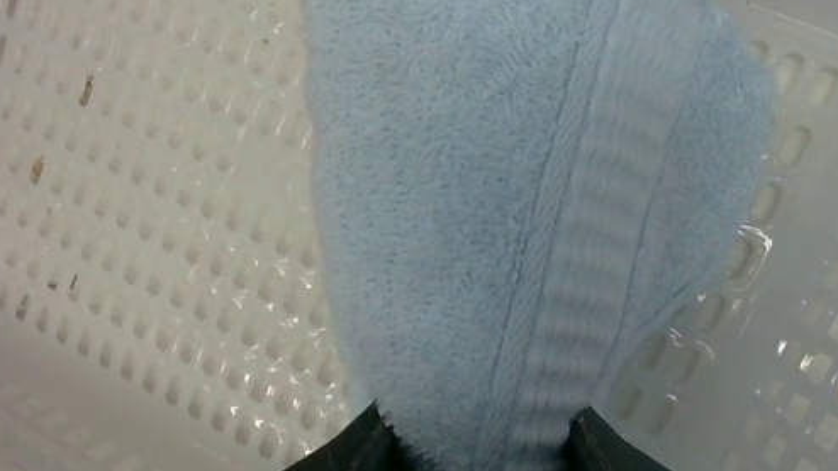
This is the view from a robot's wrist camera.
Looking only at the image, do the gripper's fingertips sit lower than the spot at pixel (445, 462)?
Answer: no
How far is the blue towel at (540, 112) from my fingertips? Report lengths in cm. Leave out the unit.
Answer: 6.6
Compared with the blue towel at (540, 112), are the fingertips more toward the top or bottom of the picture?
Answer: bottom
